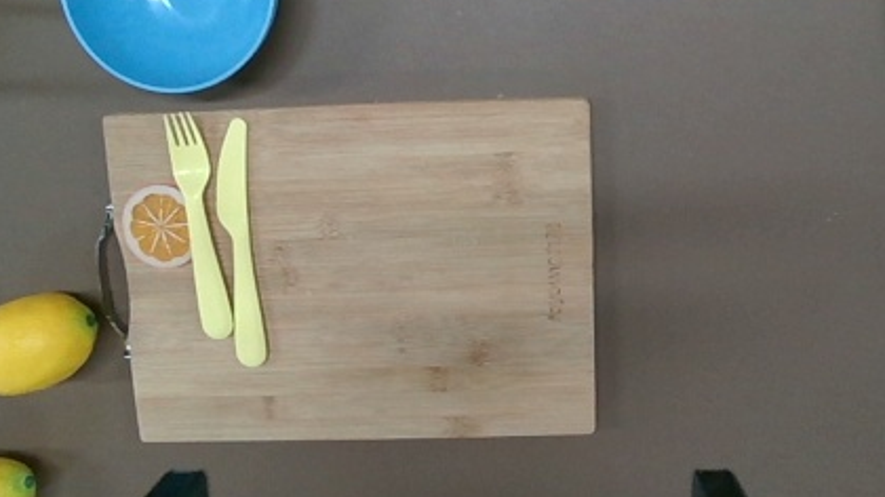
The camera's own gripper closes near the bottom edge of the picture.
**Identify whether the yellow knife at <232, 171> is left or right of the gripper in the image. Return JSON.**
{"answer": "left"}

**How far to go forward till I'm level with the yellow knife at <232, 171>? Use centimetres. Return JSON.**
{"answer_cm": 39.0}

